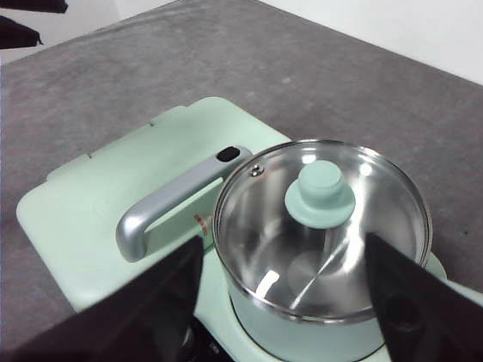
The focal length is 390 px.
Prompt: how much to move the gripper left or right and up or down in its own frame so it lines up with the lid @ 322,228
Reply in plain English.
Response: Aligning the claw with the lid @ 322,228 in gripper coordinates takes 2.6 cm to the right and 6.6 cm down.

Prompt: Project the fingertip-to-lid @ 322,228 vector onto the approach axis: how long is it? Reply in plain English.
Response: To be level with the lid @ 322,228, the gripper must still advance 11.7 cm.

